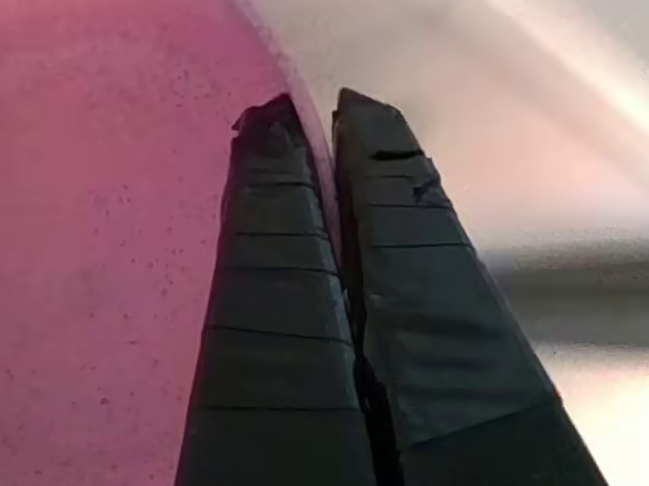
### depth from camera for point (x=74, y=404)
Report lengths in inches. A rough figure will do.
~7 in

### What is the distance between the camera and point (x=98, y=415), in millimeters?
~164 mm

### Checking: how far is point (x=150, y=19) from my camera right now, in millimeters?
~158 mm

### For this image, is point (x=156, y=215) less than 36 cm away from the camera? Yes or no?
yes

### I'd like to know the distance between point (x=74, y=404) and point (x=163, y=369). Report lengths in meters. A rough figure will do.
~0.02 m

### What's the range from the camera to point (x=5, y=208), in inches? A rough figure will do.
~7 in

